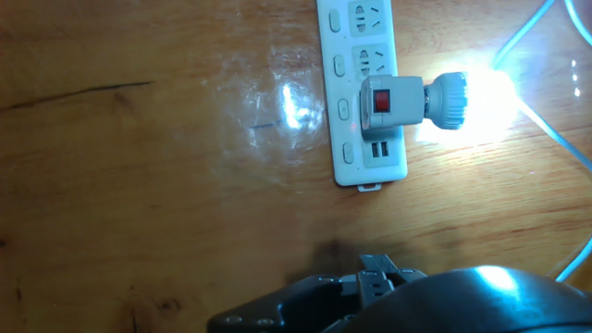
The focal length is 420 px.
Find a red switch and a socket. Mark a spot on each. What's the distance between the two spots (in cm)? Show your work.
Red switch: pixel (381, 93), depth ≈ 33.6 cm
Socket: pixel (361, 24), depth ≈ 39.9 cm
Difference in the image plane ≈ 7.7 cm
Depth difference = 39.9 − 33.6 = 6.3 cm
Straight-line distance = √(difference in the image plane² + depth difference²) = √(7.7² + 6.3²) = 9.9 cm
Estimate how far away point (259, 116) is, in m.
0.432
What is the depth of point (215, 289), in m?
0.433
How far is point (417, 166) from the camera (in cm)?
43.2
